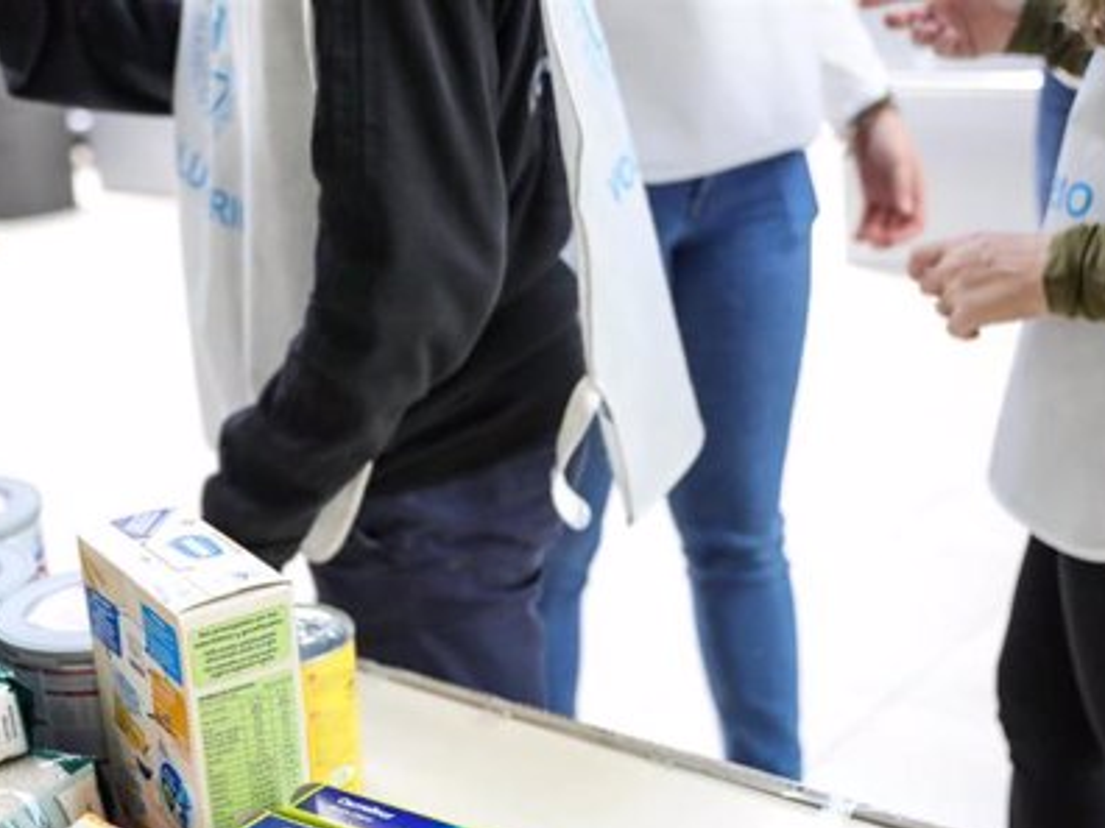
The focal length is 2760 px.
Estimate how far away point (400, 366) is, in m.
1.845
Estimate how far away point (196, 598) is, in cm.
146.6
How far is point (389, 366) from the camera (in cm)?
184.1
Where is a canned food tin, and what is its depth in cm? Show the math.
Position in the image: (330, 692)
Edges: (322, 606), (341, 787)
Span in pixels = √((341 − 322)² + (787 − 606)²) = 182 px
Real span ≈ 10.7 cm
Distance from the camera = focal length × real span ÷ span in pixels = 2760 × 10.7 ÷ 182 = 162.3 cm
